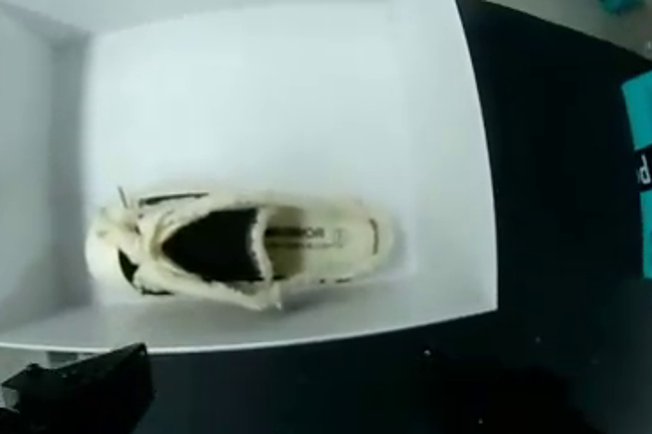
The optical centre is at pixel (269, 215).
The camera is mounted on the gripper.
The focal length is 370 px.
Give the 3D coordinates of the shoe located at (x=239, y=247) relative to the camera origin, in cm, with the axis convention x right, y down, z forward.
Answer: (-3.2, 1.9, 27.7)
